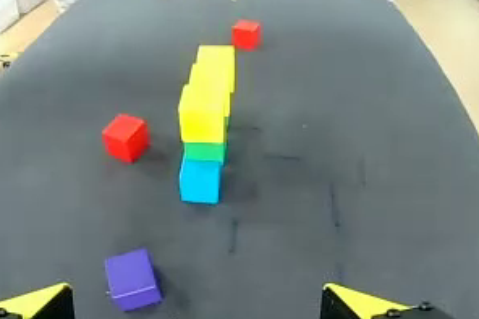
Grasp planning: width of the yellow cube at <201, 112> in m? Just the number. 0.031
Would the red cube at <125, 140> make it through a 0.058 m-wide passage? yes
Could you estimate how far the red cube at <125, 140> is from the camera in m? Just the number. 0.297
